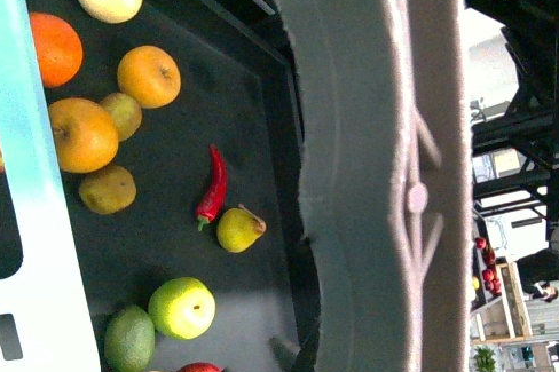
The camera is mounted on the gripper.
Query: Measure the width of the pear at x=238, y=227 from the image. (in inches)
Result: 2.9
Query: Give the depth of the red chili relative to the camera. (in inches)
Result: 28.6
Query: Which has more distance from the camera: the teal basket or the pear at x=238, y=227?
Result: pear
